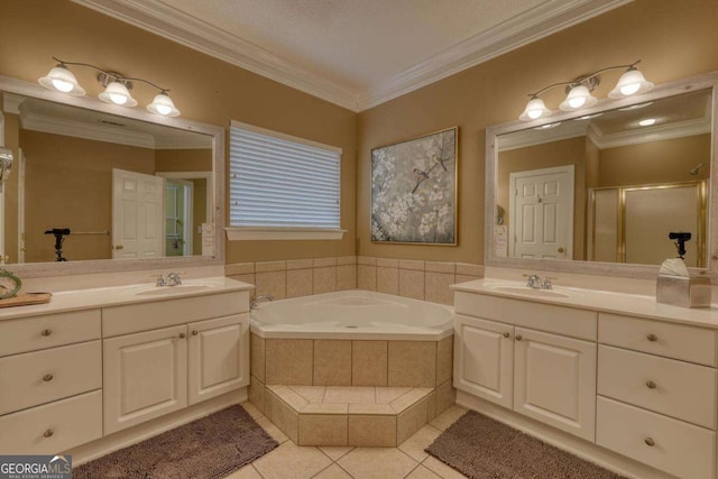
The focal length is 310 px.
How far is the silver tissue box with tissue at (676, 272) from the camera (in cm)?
152.6
